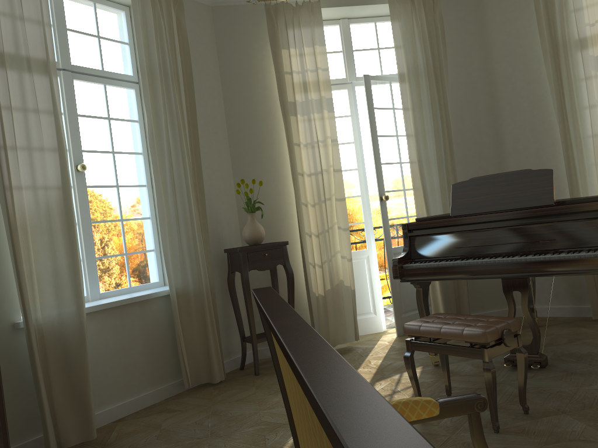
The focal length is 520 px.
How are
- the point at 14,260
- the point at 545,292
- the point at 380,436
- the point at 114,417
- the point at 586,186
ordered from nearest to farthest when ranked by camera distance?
the point at 380,436 < the point at 14,260 < the point at 114,417 < the point at 586,186 < the point at 545,292

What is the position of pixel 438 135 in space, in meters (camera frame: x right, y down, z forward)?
(1.40, -0.89, 5.20)

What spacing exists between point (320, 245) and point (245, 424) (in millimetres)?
2035

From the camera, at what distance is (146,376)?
4.05 meters

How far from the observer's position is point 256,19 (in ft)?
16.9

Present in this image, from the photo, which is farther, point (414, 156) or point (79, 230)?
point (414, 156)

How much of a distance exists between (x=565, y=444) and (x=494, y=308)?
2.97 metres

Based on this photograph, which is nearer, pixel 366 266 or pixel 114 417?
pixel 114 417

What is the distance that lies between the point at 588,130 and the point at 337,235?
2536mm

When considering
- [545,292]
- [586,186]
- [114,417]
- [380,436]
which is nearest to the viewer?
[380,436]

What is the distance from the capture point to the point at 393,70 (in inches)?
223

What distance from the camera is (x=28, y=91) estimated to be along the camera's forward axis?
11.1 feet

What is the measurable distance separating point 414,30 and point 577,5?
1471 mm

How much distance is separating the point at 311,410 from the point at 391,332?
495 cm

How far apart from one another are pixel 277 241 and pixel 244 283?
77 cm

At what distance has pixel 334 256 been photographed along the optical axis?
5095mm

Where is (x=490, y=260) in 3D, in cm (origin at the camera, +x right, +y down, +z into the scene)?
(129, 25, 350)

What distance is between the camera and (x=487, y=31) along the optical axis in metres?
5.45

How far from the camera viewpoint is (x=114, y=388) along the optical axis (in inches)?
150

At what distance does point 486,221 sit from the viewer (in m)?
3.73

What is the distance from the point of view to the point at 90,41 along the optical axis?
4327mm

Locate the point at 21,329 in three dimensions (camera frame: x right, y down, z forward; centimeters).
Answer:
(-179, 68, 334)

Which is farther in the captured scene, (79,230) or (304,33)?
(304,33)
